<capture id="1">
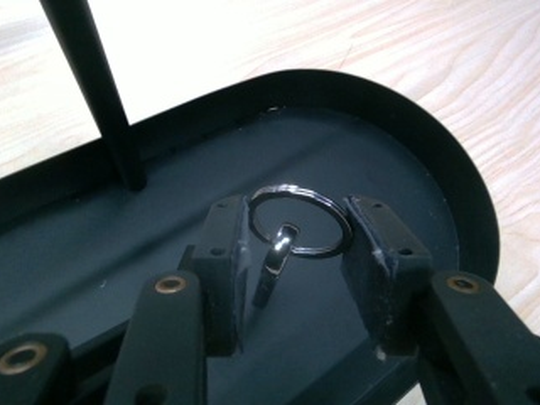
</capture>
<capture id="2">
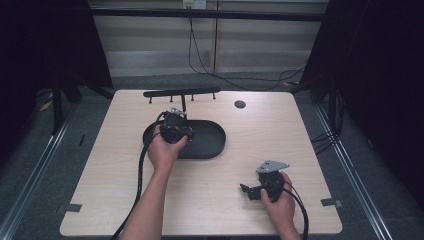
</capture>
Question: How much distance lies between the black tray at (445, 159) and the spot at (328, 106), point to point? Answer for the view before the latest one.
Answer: 7.3 centimeters

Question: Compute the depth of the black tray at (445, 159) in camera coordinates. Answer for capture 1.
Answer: 20.4 centimeters

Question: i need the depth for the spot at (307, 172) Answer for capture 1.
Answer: 20.4 centimeters

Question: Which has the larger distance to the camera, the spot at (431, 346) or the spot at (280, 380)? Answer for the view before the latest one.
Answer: The spot at (280, 380)

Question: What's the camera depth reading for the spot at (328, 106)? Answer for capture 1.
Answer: 22.6 centimeters

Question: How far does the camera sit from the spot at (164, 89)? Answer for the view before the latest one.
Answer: 22.2 centimeters

